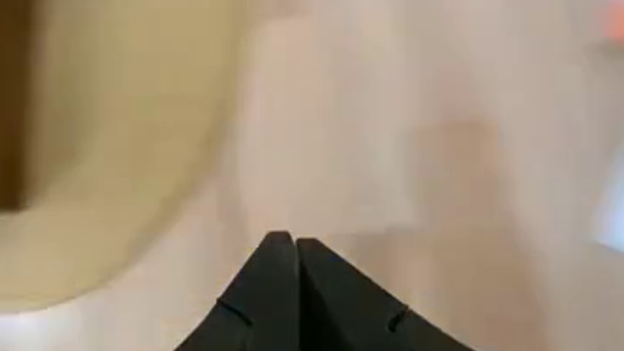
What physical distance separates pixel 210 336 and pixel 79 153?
1.085ft

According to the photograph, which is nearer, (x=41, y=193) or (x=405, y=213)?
(x=405, y=213)

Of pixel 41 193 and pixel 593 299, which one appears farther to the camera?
pixel 41 193

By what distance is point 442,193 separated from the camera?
28.9 cm

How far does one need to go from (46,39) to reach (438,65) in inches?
10.63

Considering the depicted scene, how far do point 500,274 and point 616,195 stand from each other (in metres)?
0.060

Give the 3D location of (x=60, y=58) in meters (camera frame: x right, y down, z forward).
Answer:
(-0.176, -0.082, 0.378)

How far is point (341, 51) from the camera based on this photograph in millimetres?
318

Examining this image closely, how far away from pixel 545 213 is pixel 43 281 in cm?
30.3

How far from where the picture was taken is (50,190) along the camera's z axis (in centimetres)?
36.9

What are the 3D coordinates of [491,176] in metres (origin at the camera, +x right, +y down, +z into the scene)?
(0.084, 0.000, 0.282)

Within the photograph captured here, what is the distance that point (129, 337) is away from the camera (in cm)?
33.7

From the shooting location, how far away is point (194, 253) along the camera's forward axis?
1.080 ft

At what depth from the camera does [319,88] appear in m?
0.319

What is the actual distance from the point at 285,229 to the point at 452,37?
0.133m

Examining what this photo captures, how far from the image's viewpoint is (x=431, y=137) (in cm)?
29.5

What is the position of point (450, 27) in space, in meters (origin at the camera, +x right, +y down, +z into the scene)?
(0.070, -0.077, 0.300)

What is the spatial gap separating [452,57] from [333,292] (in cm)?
23.9

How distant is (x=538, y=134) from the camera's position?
0.911 feet

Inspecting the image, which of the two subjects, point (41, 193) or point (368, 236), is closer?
point (368, 236)

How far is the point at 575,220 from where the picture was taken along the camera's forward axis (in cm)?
26.7
